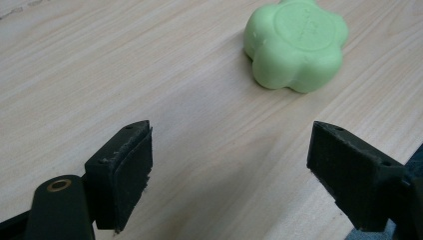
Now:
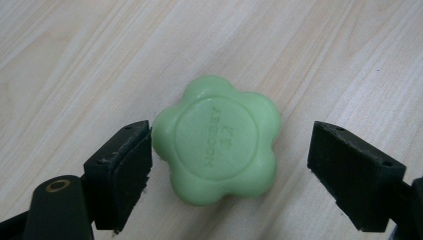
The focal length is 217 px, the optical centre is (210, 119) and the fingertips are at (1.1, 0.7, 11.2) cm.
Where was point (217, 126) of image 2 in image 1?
[307, 20]
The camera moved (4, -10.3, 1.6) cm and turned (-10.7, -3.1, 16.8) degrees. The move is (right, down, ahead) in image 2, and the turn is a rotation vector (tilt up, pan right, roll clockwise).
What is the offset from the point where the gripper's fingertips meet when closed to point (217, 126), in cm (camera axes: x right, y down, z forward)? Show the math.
Same point in image 1: (307, 20)
Lens distortion: small
With the camera's turn undone = (307, 20) rotated by (10.7, 3.1, -16.8) degrees = (290, -68)
Shift in y = -68 − 126 = -194 px
Pixels from centre = -68 − 119 = -187 px
Depth = (focal length × move down − pixels from centre × move ahead) ÷ shift = (217 × (-10.3) − (-187) × 1.6) ÷ (-194) = (-2235.1 − (-299.2)) ÷ (-194) = -1935.9 ÷ (-194) = 10.0 cm
Right of the camera = (x − centre x) × depth ÷ focal length = (217 − 210) × 10.0 ÷ 217 = 0.3 cm
Down from the camera = (y − centre y) × depth ÷ focal length = (126 − 119) × 10.0 ÷ 217 = 0.3 cm
From the fingertips = (right, down, depth) − fingertips = (0.3, 0.3, 10.0) − (1.1, 0.7, 11.2) = (-0.8, -0.4, -1.2) cm
Would the fingertips close on that exact spot? yes
